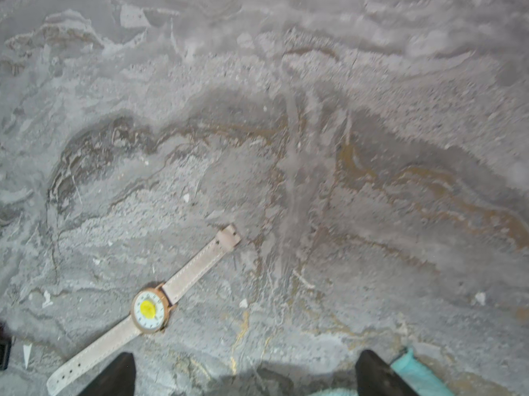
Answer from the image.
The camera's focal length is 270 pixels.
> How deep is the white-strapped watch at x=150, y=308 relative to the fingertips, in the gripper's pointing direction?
Approximately 9.0 centimeters.
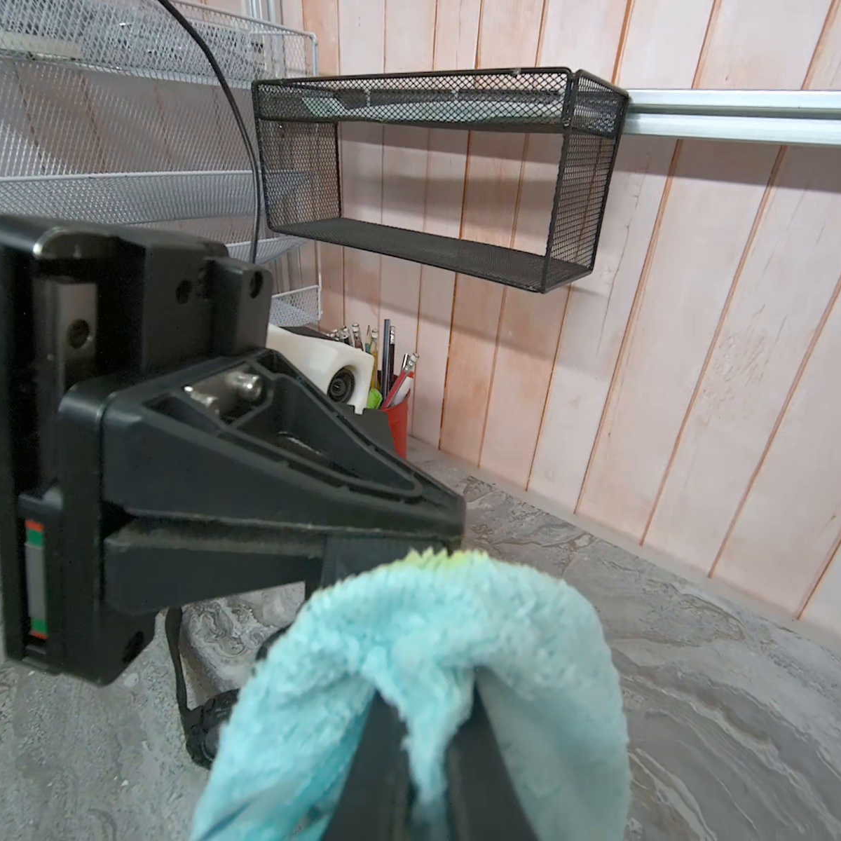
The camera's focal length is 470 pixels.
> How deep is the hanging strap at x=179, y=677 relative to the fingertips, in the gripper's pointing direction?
Approximately 17.6 centimeters.
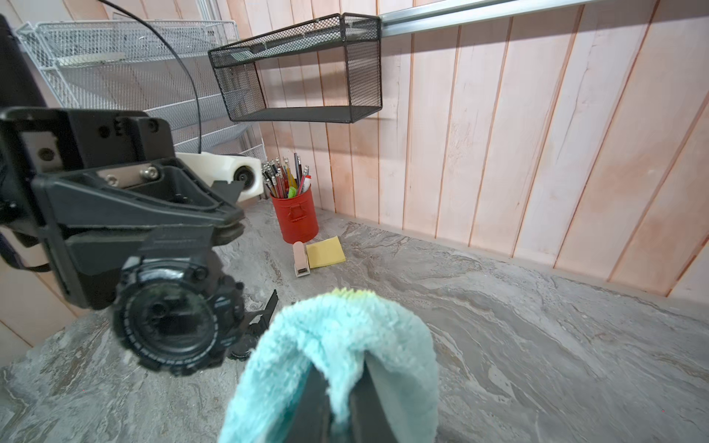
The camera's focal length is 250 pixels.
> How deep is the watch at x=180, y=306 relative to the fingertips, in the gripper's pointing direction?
Approximately 1.8 centimeters.
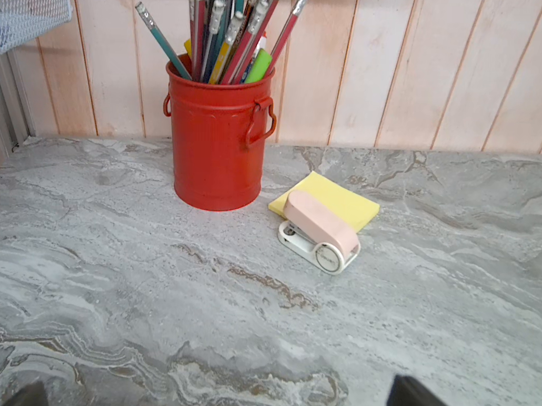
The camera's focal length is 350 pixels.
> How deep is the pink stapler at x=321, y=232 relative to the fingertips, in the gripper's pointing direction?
Approximately 16.7 centimeters.
